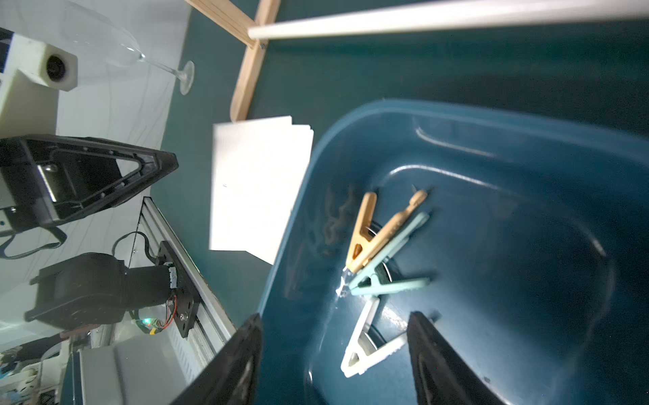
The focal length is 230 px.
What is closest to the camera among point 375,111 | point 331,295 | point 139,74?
point 375,111

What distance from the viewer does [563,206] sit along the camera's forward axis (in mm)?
117

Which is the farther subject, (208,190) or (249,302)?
(208,190)

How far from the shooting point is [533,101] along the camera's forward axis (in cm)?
13.2

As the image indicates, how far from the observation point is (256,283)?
27.2cm

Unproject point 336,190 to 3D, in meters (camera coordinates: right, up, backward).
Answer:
(0.003, 0.005, -0.169)

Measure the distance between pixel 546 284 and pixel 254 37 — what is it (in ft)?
1.22

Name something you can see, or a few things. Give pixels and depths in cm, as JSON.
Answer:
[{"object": "pegs", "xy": [383, 241], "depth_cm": 17.0}]

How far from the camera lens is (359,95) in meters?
0.21

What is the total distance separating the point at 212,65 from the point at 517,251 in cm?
51.8

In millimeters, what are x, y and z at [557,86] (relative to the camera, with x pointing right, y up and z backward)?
(125, 58, -126)

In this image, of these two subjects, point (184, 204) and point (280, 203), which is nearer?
point (280, 203)

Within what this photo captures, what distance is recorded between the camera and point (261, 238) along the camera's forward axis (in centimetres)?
27.5

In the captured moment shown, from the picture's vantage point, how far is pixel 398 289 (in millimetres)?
161

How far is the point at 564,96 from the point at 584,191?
2.13 inches

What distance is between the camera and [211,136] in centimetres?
39.5

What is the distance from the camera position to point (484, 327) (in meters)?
0.13

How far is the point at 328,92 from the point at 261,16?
0.572 feet
